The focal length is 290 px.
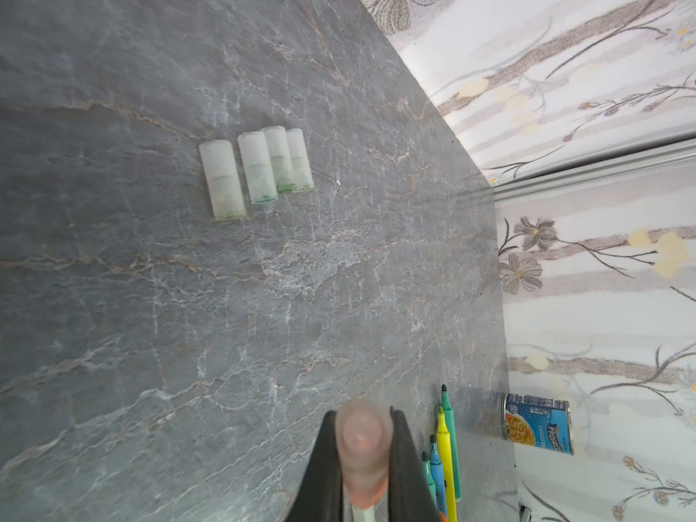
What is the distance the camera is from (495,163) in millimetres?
673

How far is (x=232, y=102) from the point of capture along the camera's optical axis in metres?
0.17

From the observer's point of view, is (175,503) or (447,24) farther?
(447,24)

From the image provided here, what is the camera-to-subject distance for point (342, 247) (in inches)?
9.22

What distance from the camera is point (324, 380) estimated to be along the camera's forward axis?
0.675 ft

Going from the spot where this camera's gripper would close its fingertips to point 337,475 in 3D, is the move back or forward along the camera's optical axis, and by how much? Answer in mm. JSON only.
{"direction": "back", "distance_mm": 27}

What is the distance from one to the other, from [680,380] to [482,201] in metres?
0.50

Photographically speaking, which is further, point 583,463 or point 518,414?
point 583,463

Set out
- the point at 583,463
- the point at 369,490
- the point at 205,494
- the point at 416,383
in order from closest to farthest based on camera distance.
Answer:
1. the point at 369,490
2. the point at 205,494
3. the point at 416,383
4. the point at 583,463

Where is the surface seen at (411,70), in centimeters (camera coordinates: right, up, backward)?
(9.3, 25.9, -41.5)

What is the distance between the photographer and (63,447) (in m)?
0.11

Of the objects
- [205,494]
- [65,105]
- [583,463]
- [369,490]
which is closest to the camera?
[369,490]

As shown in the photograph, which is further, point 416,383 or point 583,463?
point 583,463

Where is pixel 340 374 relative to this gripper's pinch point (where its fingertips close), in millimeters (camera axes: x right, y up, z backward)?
(-10, -29, -124)

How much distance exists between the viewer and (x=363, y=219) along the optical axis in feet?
0.86

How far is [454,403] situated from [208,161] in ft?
1.26

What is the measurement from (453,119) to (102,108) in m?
0.53

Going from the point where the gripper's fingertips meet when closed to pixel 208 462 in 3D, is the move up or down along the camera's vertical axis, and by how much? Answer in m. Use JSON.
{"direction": "down", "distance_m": 0.039}

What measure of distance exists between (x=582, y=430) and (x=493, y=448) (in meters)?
0.30

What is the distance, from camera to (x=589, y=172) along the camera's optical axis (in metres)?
0.65

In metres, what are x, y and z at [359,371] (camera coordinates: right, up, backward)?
(0.010, -0.083, -0.236)

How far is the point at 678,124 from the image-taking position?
0.53 meters

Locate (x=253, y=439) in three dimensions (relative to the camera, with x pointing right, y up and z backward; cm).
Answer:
(-5.0, -9.0, -16.2)

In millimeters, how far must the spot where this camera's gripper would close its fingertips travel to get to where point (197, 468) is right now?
95

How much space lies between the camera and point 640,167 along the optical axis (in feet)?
1.94

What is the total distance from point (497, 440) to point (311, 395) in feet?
1.62

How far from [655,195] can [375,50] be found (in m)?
0.69
